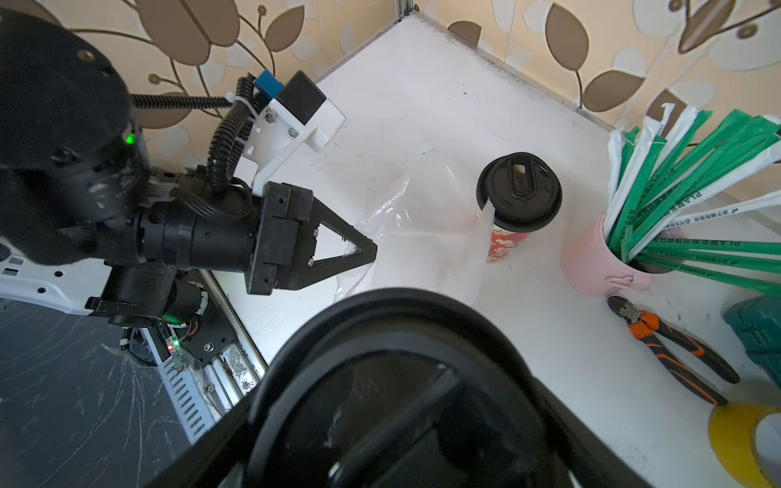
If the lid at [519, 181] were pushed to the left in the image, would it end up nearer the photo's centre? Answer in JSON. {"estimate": "yes"}
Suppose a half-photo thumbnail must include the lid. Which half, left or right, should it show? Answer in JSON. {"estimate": "right"}
